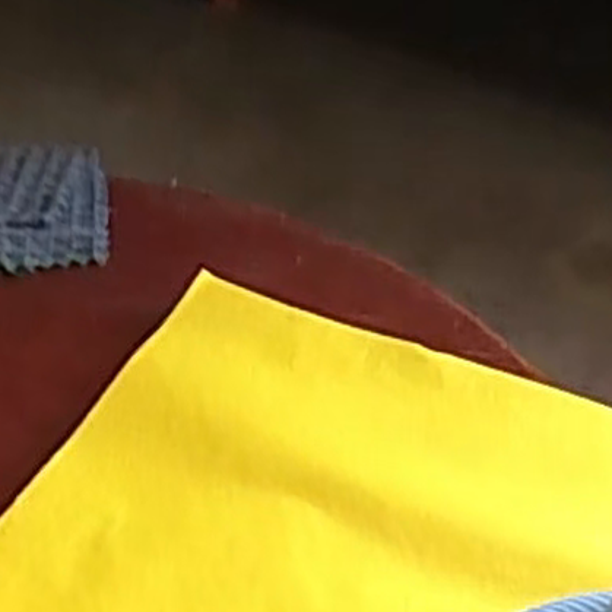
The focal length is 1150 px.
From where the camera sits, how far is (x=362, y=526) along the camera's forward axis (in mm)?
514

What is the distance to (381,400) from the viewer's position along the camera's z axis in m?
0.566

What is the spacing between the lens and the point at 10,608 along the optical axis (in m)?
0.474

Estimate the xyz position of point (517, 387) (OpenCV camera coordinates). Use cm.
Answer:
(10.5, 4.0, 56.8)

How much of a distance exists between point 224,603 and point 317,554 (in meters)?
0.048

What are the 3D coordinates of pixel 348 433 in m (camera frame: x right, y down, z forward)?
(0.020, 0.061, 0.551)

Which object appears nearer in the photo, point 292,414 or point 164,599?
point 164,599

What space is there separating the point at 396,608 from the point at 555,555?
0.256ft

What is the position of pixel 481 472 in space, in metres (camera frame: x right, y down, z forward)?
(0.082, 0.078, 0.533)

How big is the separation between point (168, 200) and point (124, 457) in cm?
20.6

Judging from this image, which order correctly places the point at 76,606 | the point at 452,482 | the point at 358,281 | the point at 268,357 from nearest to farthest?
the point at 76,606 < the point at 452,482 < the point at 268,357 < the point at 358,281

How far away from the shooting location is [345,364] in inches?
23.39

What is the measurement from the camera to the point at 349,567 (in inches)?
19.53

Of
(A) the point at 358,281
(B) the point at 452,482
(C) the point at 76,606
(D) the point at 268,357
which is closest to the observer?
(C) the point at 76,606

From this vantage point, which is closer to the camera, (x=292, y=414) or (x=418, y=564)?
(x=418, y=564)

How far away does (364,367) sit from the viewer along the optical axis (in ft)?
1.928

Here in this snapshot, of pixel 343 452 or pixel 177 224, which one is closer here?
pixel 343 452

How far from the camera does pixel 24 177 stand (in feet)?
2.383

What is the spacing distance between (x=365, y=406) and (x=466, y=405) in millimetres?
49

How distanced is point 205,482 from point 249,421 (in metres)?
0.041

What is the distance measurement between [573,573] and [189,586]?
167 millimetres

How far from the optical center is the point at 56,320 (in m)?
0.630

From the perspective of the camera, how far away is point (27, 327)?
0.623 m
